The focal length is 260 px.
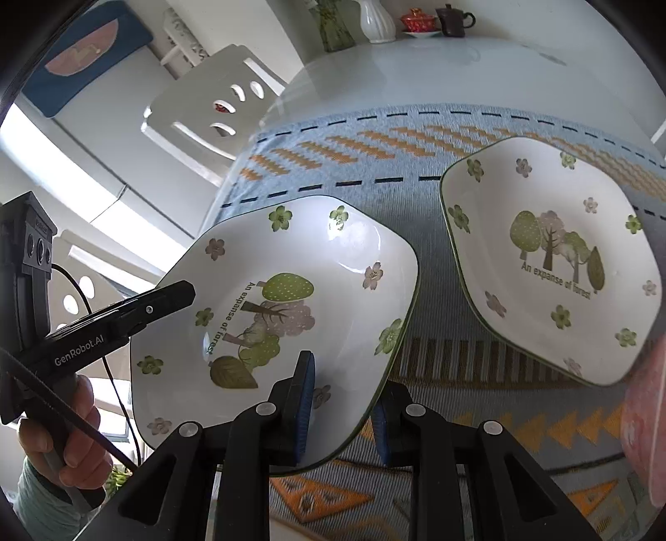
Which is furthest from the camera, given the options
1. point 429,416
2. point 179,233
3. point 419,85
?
point 179,233

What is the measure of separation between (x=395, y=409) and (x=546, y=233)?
17.3 cm

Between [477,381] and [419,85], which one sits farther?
[419,85]

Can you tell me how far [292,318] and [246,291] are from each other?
4.8cm

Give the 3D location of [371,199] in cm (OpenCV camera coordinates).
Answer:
(3.1, -8.4, 21.2)

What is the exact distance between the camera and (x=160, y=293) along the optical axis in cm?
14.7

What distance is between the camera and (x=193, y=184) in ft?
2.770

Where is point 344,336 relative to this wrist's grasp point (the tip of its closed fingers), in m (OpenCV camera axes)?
(0.004, -0.015, 0.005)

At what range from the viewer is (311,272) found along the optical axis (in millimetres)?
167

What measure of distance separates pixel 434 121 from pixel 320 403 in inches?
11.85

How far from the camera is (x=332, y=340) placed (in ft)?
0.451

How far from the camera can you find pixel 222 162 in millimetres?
372

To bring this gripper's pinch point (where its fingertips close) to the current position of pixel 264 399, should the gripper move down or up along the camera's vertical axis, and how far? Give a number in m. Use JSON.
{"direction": "down", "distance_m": 0.022}

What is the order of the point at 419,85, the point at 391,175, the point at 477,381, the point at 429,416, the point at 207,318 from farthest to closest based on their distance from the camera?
the point at 419,85 > the point at 391,175 > the point at 207,318 > the point at 477,381 > the point at 429,416

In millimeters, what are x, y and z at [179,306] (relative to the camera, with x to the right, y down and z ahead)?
(-112, 8, 159)

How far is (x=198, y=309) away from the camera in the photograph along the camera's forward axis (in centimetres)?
17.6

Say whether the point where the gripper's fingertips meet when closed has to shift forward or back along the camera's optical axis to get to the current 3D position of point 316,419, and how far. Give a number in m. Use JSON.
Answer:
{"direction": "back", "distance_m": 0.027}

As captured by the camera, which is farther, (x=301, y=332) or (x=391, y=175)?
(x=391, y=175)

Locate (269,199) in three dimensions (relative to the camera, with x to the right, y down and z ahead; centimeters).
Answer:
(-7.2, -10.3, 25.8)

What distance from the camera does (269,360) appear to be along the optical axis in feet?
0.473

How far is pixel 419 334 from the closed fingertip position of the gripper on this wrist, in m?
0.061

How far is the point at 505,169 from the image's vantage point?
15.5 centimetres

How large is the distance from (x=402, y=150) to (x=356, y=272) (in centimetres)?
16.4

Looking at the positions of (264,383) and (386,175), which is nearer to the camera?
(264,383)

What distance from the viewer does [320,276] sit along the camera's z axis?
163mm

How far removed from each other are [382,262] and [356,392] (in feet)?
0.220

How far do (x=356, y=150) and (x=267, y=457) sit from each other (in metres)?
0.277
